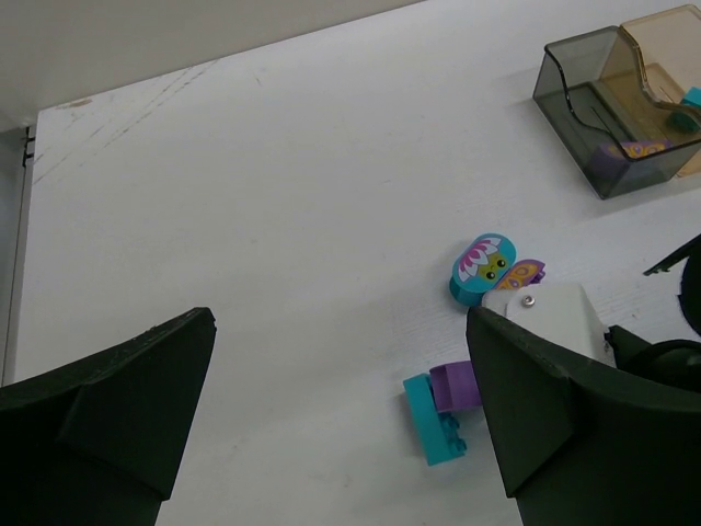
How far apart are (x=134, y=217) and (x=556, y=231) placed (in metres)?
0.44

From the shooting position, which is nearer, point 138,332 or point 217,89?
point 138,332

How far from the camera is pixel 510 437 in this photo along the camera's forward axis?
0.11 metres

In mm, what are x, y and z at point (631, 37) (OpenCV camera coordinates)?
(274, -228, 417)

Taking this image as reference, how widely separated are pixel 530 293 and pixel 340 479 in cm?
22.3

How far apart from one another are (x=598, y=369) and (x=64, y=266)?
1.654ft

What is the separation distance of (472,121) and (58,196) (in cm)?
48.0

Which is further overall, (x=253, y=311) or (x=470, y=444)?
(x=253, y=311)

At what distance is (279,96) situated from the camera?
1.716 feet

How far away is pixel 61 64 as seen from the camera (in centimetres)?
52.1

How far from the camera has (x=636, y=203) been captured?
410 millimetres

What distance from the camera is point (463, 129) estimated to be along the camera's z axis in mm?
471

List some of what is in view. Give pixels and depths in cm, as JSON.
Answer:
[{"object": "grey box", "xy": [597, 82], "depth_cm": 47.7}]

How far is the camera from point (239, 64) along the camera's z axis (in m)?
0.56

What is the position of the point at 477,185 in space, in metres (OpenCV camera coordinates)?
(0.126, -0.085, 0.437)

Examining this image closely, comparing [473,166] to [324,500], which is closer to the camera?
[324,500]

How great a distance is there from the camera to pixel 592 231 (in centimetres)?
40.1

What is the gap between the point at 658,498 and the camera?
0.06 metres
